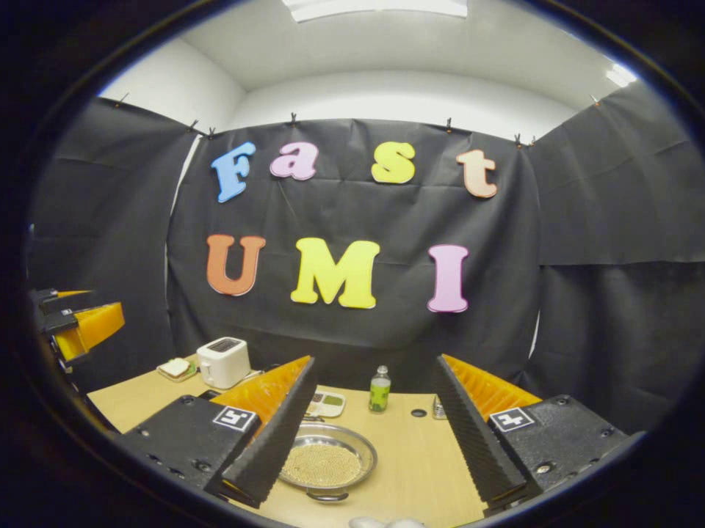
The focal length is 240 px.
distance camera to the point at (247, 262):
982 mm.
the point at (335, 120) depth from viewpoint:
1077 mm.
the point at (230, 272) depth estimate:
986 mm.
the point at (319, 356) camera range:
934 mm.
range to the point at (382, 221):
999 mm.
